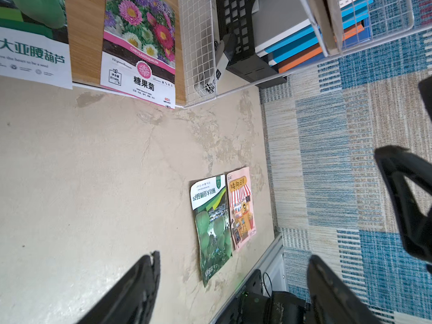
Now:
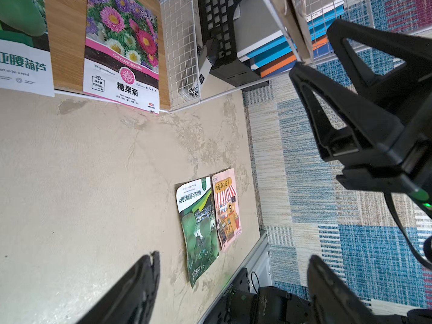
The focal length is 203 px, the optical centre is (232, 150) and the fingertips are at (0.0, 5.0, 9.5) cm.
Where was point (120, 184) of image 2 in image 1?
[134, 179]
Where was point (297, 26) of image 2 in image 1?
[325, 9]
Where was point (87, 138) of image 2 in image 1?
[104, 131]
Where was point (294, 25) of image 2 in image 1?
[322, 8]
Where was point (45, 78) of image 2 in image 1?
[64, 70]
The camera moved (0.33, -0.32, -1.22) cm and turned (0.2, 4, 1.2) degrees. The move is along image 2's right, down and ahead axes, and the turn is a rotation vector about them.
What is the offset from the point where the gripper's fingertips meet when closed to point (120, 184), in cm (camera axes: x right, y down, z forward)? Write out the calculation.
Same point in image 1: (134, 179)
Lens distortion: small
Without the rotation = (134, 179) rotated by (-0.2, -4, -1.2) degrees = (116, 183)
Disparity in x = 116 - 120 = -4 px, too small to triangulate
Depth ≈ 28.3 cm
Right of the camera ≈ -15.6 cm
Down from the camera ≈ 4.5 cm
Offset = (right, down, depth) - fingertips = (-15.6, 4.5, 28.3) - (0.0, 5.0, 9.5) = (-15.6, -0.5, 18.8) cm
Between the fingers? no
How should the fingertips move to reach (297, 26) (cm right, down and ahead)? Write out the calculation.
Same point in image 1: (325, 9)
Lens distortion: small
Without the rotation = (325, 9) rotated by (-0.2, -4, -1.2) degrees = (305, 12)
Disparity in y = 12 - 26 = -14 px
Pixels from centre = 12 - 150 = -138 px
Depth = (focal length · move down - pixels from centre · move ahead) / disparity = (203 · (-0.32) - (-138) · (-1.22)) / (-14) = (-64.96 - 168.36) / (-14) = -233.32 / (-14) = 16.7 cm
Right of the camera ≈ 5.4 cm
Down from the camera ≈ -9.7 cm
Offset = (right, down, depth) - fingertips = (5.4, -9.7, 16.7) - (0.0, 5.0, 9.5) = (5.4, -14.7, 7.2) cm
Between the fingers? no
